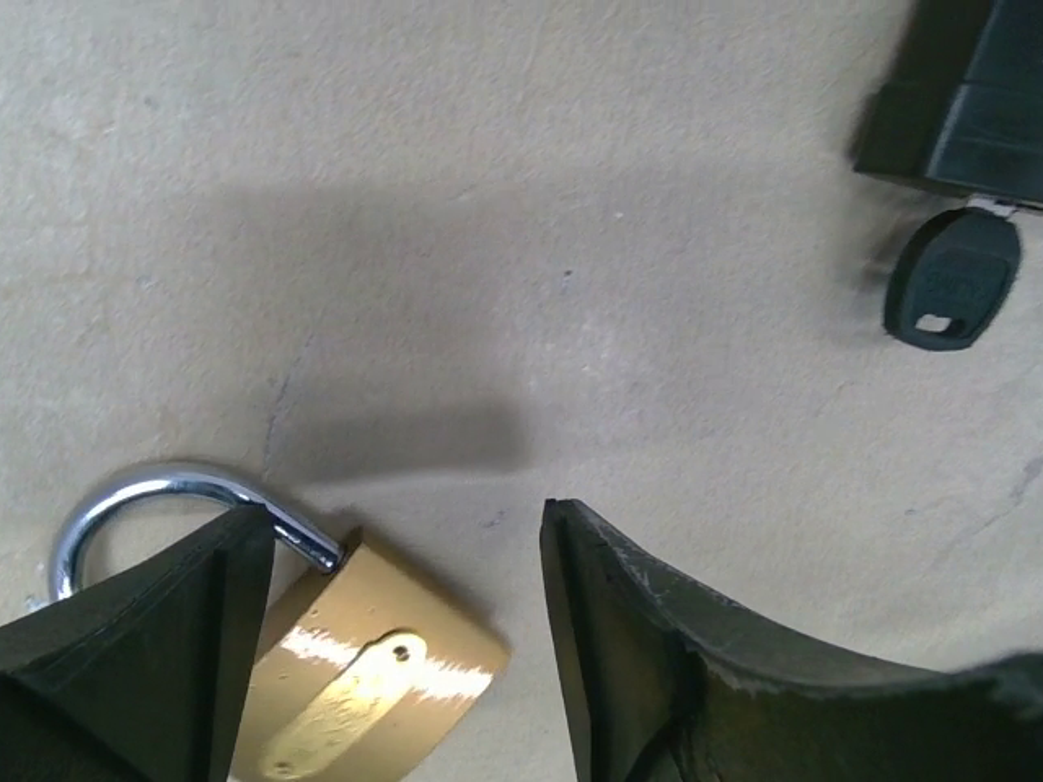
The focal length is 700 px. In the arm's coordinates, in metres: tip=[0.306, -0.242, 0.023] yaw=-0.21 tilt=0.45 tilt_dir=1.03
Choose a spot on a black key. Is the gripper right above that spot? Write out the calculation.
Black key: pixel (960, 256)
Spot straight below the gripper: (402, 484)
Offset right in the image ~ 0.109 m
Offset up in the image ~ 0.055 m
Image right, in the arm's axes = (cos(yaw), sin(yaw)) = (cos(-0.21), sin(-0.21)) = (0.978, -0.208)
Image up, in the arm's axes = (-sin(yaw), cos(yaw)) = (0.208, 0.978)
Move = offset right * image right + offset up * image up = 0.109 * (0.978, -0.208) + 0.055 * (0.208, 0.978) = (0.118, 0.031) m
Target = tip + move = (0.306, -0.242) + (0.118, 0.031) = (0.424, -0.211) m
Length of the move = sqrt(0.118**2 + 0.031**2) = 0.122 m
Lined up (within 0.02 m)? 0.122 >= 0.02, so no
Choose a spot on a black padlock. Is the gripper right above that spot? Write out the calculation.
Black padlock: pixel (994, 121)
Spot straight below the gripper: (402, 484)
Offset right in the image ~ 0.100 m
Offset up in the image ~ 0.080 m
Image right, in the arm's axes = (cos(yaw), sin(yaw)) = (cos(-0.21), sin(-0.21)) = (0.978, -0.208)
Image up, in the arm's axes = (-sin(yaw), cos(yaw)) = (0.208, 0.978)
Move = offset right * image right + offset up * image up = 0.100 * (0.978, -0.208) + 0.080 * (0.208, 0.978) = (0.114, 0.057) m
Target = tip + move = (0.306, -0.242) + (0.114, 0.057) = (0.420, -0.185) m
Length of the move = sqrt(0.114**2 + 0.057**2) = 0.127 m
Lined up (within 0.02 m)? 0.127 >= 0.02, so no
